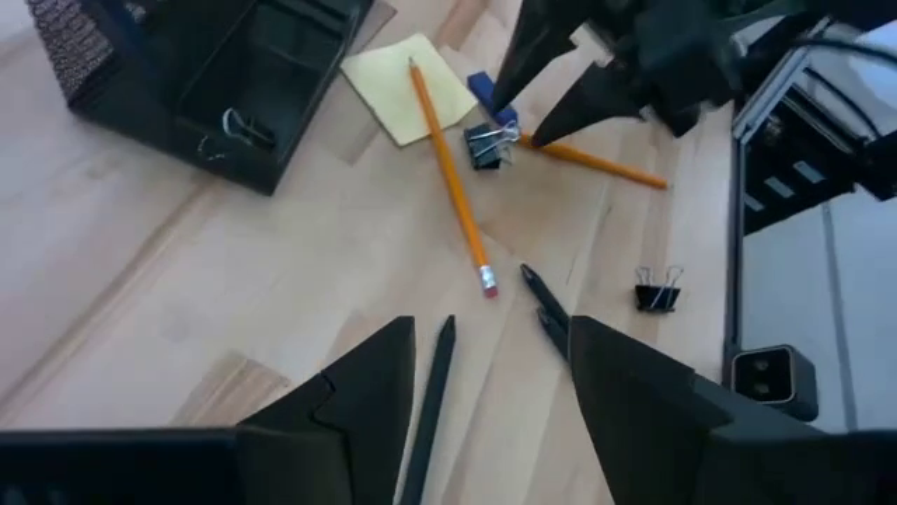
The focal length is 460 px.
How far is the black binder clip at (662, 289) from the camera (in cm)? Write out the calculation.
Actual size ≈ 3.5 cm
Edges: (635, 289), (679, 289)
Apparent size = 679 − 635 = 44 px
Depth = focal length × actual size ÷ apparent size = 460 × 3.5 ÷ 44 = 36.6 cm
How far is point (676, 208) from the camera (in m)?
0.41
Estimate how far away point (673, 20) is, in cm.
23.3
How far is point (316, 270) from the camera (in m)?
0.25
